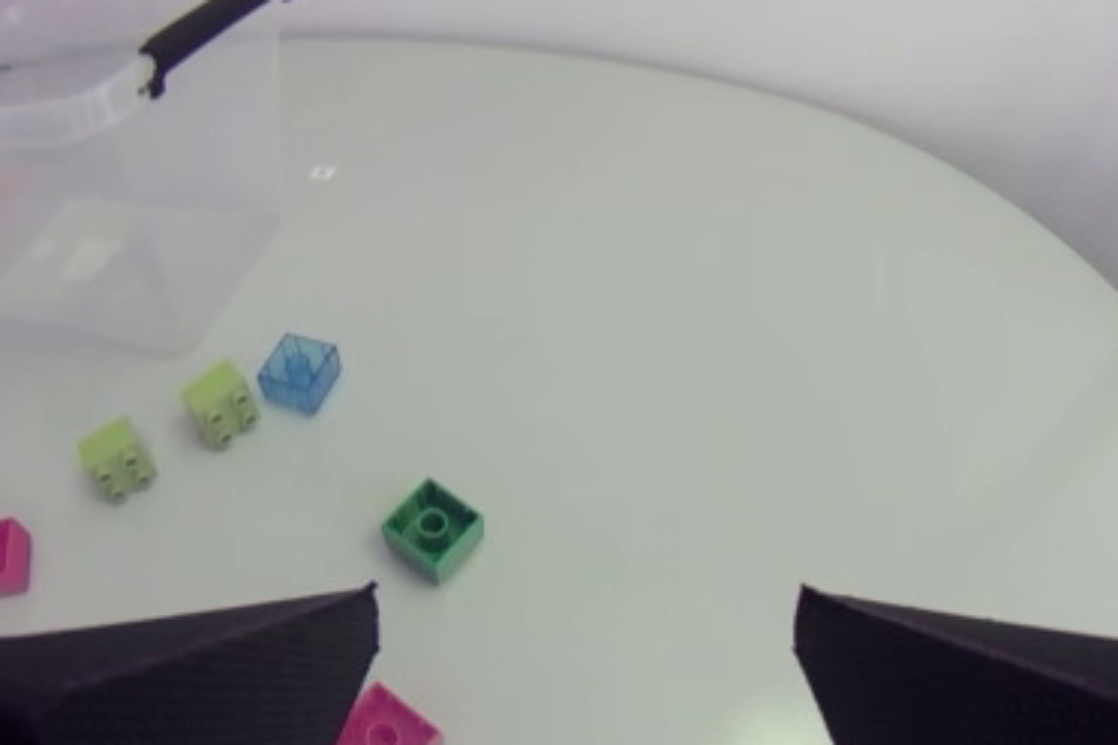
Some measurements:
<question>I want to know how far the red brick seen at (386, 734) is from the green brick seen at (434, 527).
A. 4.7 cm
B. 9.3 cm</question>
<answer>B. 9.3 cm</answer>
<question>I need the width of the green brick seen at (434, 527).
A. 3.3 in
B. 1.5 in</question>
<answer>B. 1.5 in</answer>
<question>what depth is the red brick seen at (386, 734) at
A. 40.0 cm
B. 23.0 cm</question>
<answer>B. 23.0 cm</answer>
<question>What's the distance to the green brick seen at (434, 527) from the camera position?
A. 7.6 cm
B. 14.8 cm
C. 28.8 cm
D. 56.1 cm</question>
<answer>C. 28.8 cm</answer>
